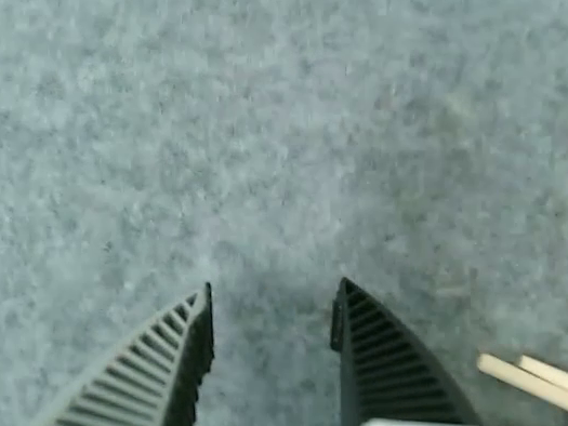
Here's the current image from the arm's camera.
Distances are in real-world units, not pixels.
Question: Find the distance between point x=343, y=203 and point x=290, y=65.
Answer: ~5.9 centimeters

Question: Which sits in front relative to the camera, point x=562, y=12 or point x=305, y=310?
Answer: Point x=305, y=310

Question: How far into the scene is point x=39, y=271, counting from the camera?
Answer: ~16.3 centimeters

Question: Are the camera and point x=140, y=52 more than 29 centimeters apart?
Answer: No

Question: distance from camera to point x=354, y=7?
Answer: ~20.2 centimeters

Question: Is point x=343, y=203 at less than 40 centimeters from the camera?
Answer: Yes

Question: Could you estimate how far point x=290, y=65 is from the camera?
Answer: ~19.2 centimeters

